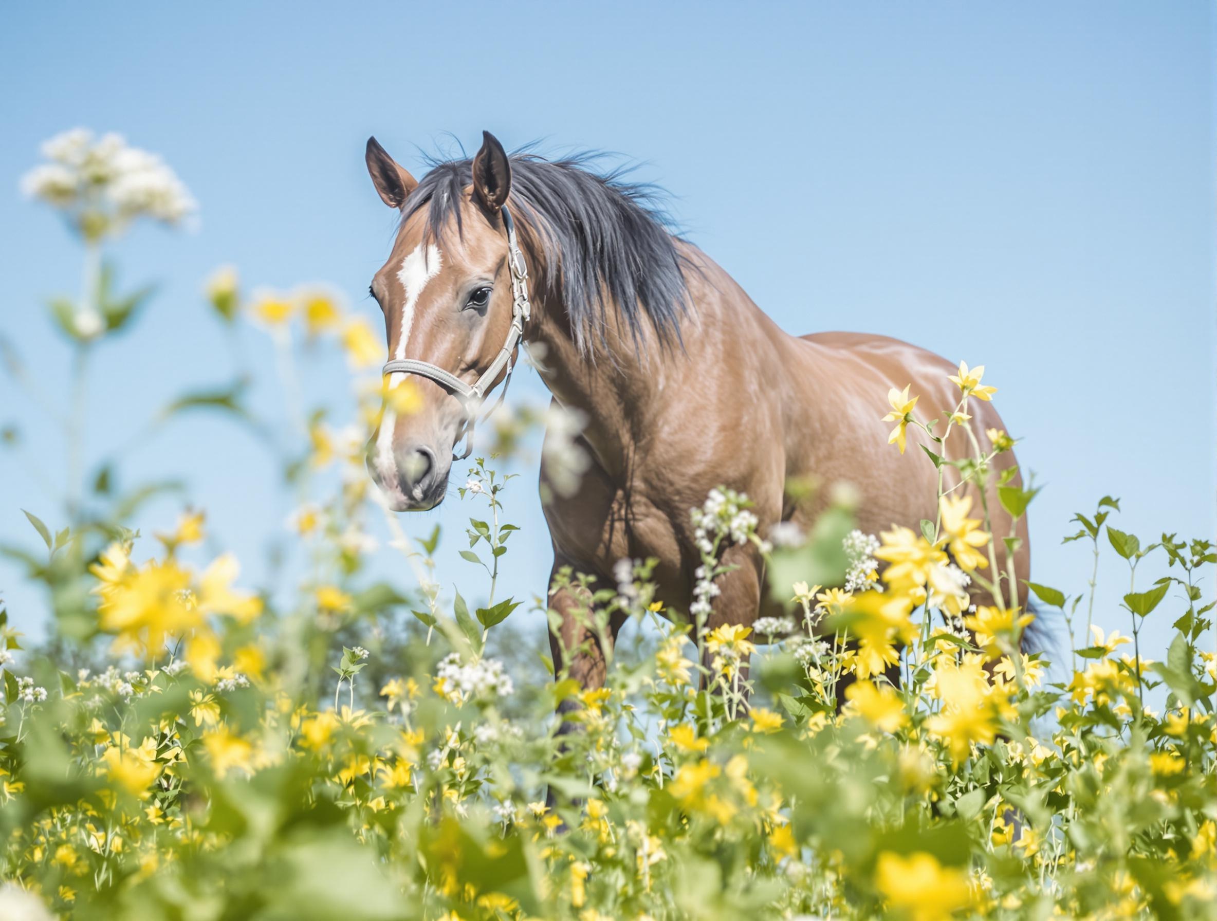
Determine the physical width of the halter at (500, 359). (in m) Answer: About 0.21 m.
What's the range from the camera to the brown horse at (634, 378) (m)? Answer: About 2.42 m.
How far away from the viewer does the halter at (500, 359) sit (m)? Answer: About 2.21 m.
